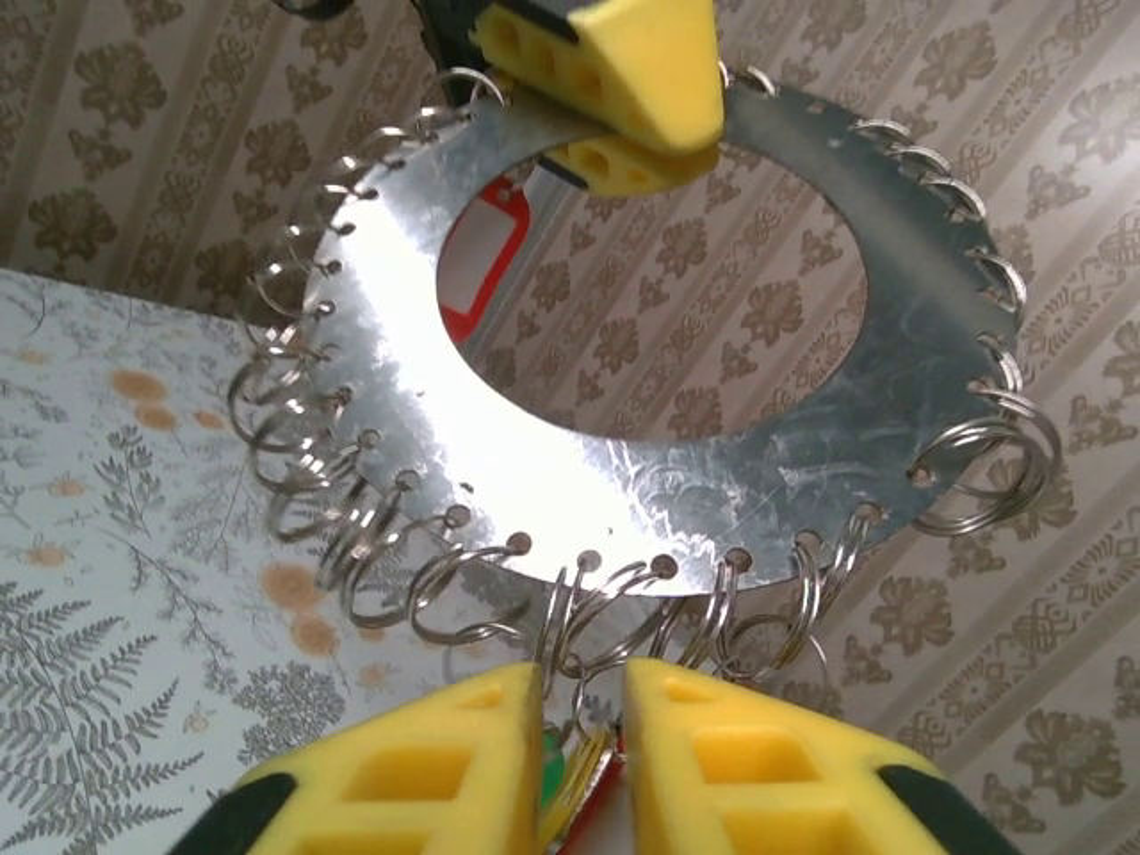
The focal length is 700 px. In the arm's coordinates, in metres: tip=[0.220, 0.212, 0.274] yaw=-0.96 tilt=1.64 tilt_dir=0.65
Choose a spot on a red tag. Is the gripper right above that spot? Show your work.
Red tag: pixel (490, 268)
Spot straight below the gripper: below the picture
Error right in the picture ≈ -0.040 m
Error up in the picture ≈ 0.104 m
Picture right, in the arm's axes = (cos(yaw), sin(yaw)) = (cos(-0.96), sin(-0.96)) = (0.574, -0.819)
Picture up, in the arm's axes = (-sin(yaw), cos(yaw)) = (0.819, 0.574)
Move = error right × picture right + error up × picture up = -0.040 × (0.574, -0.819) + 0.104 × (0.819, 0.574) = (0.062, 0.092) m
New position = tip + move = (0.220, 0.212) + (0.062, 0.092) = (0.282, 0.304) m
Distance to move = √(0.062² + 0.092²) = 0.111 m
Lined up (within 0.02 m)? 0.111 ≥ 0.02, so no
